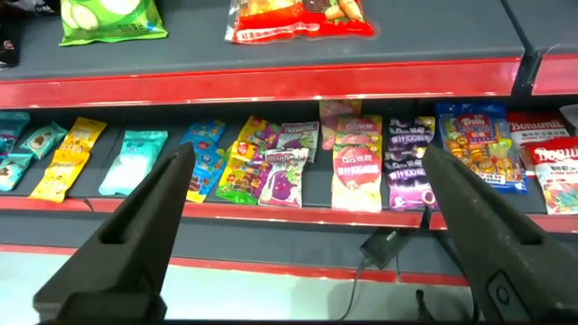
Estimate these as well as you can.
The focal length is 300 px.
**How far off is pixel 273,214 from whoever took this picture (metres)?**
0.726 metres

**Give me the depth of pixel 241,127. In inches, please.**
32.9 inches

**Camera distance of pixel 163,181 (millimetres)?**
101 millimetres

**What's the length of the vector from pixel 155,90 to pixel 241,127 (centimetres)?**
44.4 centimetres

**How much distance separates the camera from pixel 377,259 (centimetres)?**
96.0 centimetres

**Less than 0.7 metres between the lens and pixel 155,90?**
Yes

